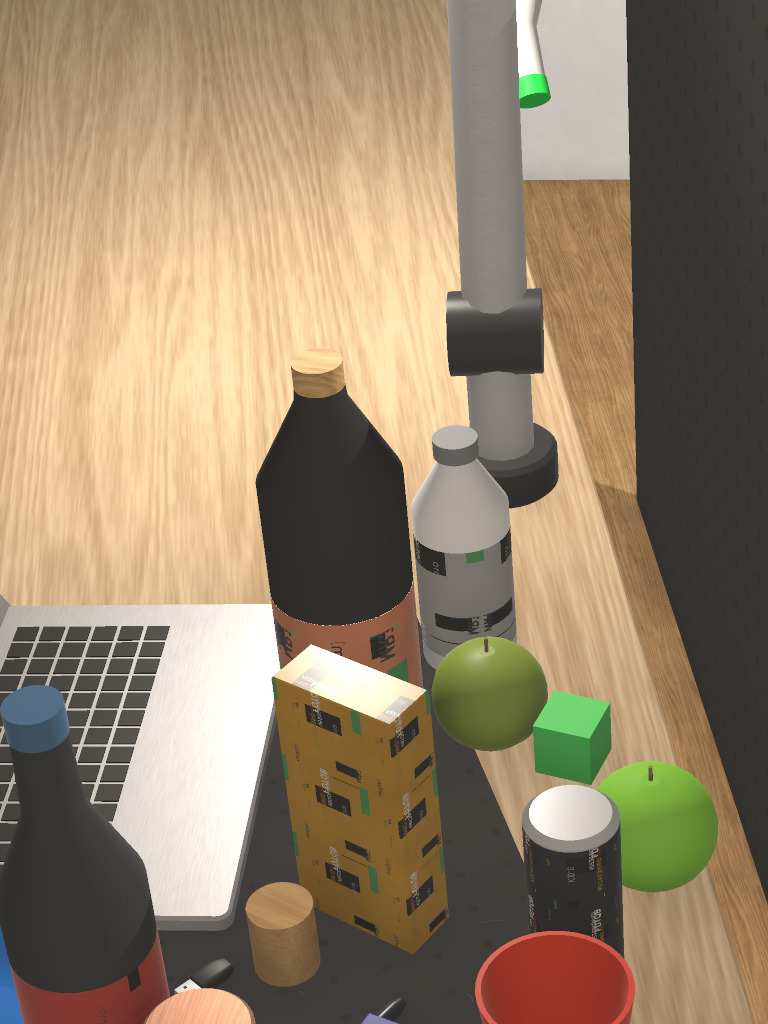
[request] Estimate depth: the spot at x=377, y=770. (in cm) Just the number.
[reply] 124
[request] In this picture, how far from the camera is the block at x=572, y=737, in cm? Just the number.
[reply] 141
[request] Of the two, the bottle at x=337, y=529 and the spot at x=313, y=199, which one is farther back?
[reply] spot at x=313, y=199
